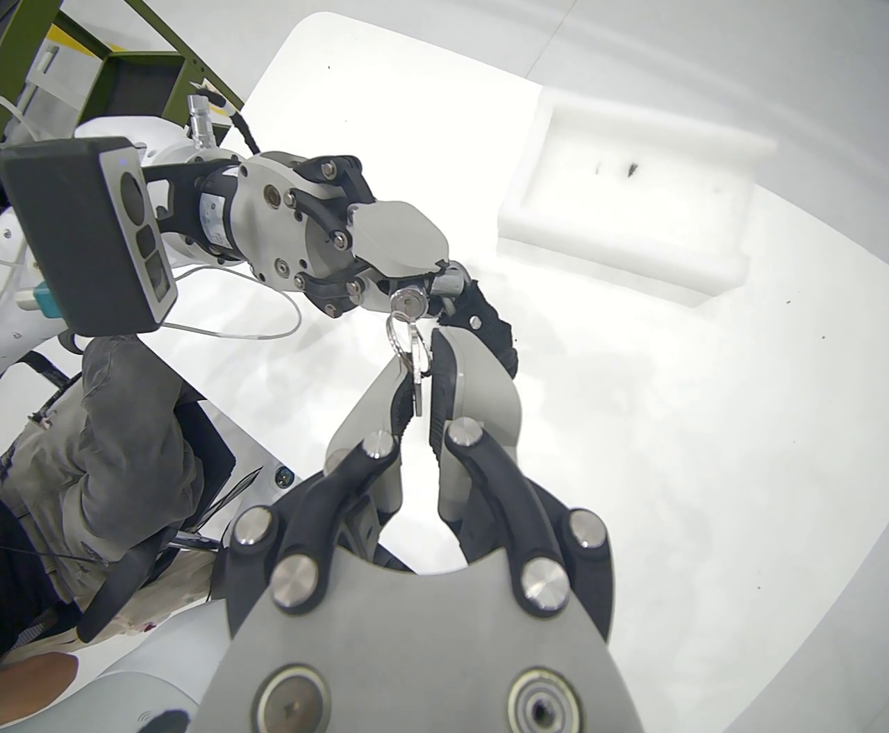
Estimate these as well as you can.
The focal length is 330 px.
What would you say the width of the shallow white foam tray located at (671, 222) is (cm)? I'd put it at 16.6 cm.
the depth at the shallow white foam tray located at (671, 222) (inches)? The camera is 13.9 in from the shallow white foam tray located at (671, 222).
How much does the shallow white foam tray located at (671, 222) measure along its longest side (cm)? It's 25.6 cm long.
